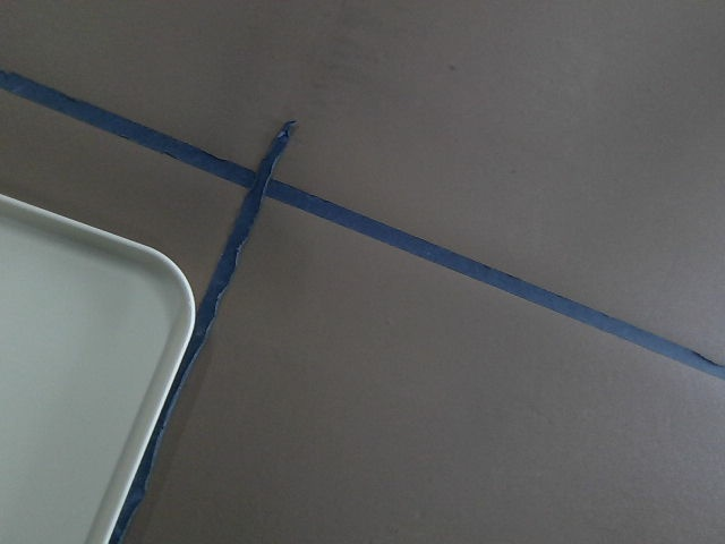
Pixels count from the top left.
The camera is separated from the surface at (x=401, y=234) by 296mm.
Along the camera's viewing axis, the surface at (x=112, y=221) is 261mm out.
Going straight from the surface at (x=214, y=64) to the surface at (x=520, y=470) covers 280mm.
